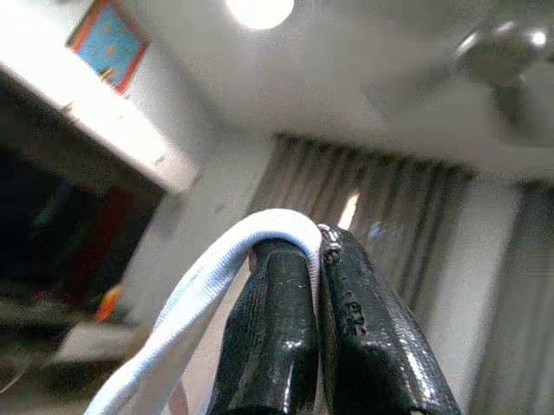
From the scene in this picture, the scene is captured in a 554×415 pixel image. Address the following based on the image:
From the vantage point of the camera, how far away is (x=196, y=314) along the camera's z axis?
3.81 inches

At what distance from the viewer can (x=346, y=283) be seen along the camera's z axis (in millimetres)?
70

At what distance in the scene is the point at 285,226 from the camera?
0.276 feet

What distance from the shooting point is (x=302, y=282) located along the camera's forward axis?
2.76 inches

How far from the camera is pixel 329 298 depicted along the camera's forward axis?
0.230ft

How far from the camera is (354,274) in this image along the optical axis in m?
0.072

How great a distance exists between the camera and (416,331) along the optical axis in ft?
0.207

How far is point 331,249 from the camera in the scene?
0.082 metres

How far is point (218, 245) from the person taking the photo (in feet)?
0.317
